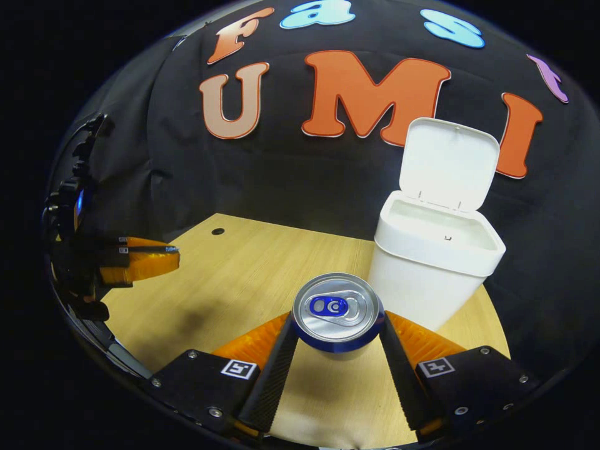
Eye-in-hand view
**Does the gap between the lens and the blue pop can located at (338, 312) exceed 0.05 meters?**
yes

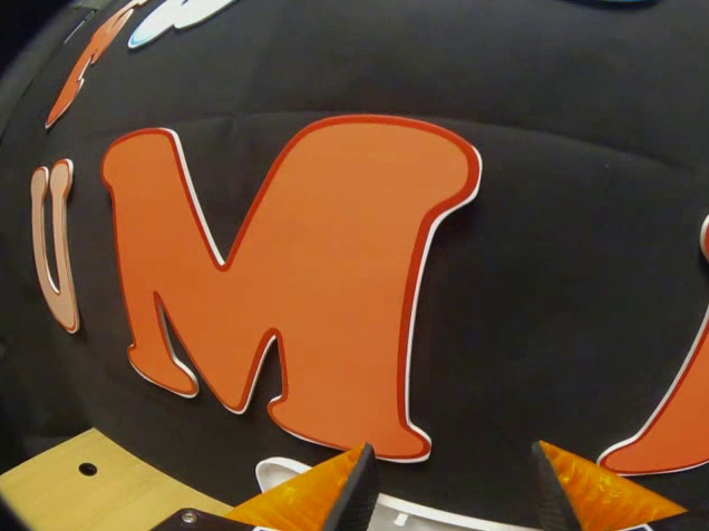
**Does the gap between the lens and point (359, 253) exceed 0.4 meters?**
no

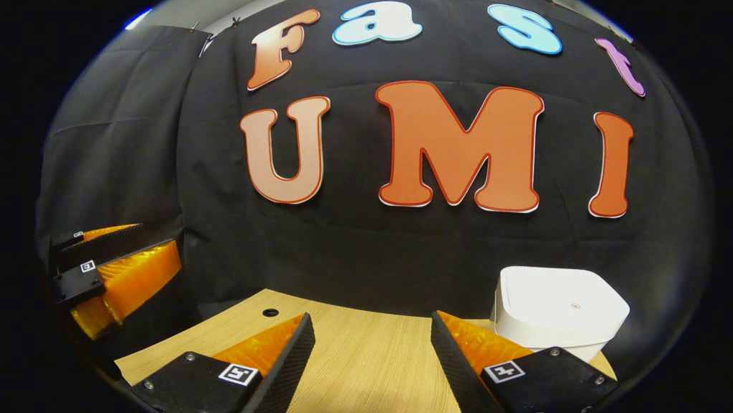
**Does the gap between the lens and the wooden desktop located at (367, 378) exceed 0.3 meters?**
yes

